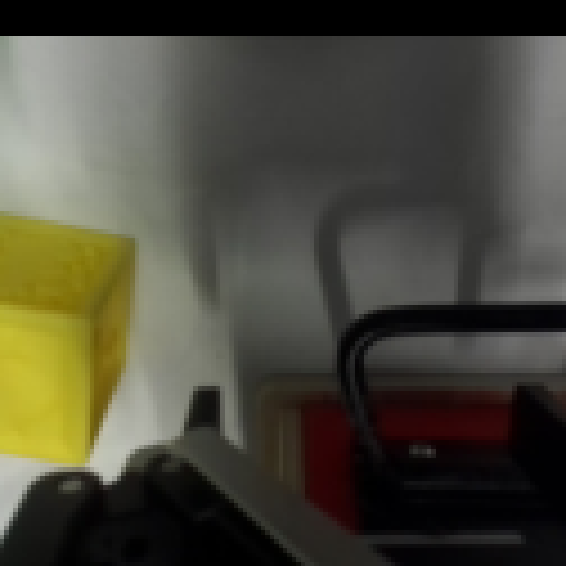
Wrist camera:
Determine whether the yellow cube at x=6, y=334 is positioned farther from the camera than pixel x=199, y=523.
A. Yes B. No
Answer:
A
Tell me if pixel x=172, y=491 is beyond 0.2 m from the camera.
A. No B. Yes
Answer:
A
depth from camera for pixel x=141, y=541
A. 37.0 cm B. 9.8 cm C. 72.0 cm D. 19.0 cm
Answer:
B
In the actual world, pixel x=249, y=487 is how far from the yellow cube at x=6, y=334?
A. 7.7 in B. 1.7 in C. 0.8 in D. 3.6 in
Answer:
D
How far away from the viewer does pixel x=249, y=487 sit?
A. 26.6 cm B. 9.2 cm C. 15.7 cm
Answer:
B
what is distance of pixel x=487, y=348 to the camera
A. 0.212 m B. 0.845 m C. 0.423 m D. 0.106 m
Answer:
A
